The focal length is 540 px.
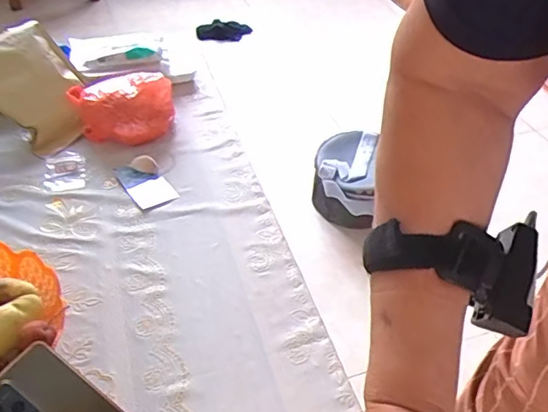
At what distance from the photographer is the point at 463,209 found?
31.9 centimetres

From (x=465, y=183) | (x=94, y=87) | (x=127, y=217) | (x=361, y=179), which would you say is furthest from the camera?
(x=361, y=179)

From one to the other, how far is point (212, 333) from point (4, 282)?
201 mm

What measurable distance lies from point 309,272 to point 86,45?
694mm

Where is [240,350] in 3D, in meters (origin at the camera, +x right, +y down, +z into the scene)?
(-0.033, 0.140, 0.522)

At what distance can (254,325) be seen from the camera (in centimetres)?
54.0

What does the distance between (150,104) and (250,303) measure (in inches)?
13.83

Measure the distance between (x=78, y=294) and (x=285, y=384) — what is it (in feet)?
0.79

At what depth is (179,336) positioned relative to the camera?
0.53 m

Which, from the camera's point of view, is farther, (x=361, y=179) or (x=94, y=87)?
(x=361, y=179)

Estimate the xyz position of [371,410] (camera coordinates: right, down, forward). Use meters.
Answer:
(0.057, 0.120, 0.315)

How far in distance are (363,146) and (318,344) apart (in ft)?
3.08

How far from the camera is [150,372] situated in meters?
0.50

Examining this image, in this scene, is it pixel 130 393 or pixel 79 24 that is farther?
pixel 79 24

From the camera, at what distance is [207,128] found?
799mm

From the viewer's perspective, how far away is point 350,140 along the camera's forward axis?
1.42 m

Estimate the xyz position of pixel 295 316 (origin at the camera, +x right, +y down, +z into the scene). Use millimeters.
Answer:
(22, 113, 549)

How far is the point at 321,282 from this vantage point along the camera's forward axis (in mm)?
1259

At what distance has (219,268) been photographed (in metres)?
0.60

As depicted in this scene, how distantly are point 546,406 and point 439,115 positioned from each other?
46.5cm

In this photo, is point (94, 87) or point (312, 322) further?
point (94, 87)

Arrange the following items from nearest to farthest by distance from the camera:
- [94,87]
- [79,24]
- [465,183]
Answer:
1. [465,183]
2. [94,87]
3. [79,24]

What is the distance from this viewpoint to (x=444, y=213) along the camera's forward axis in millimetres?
318
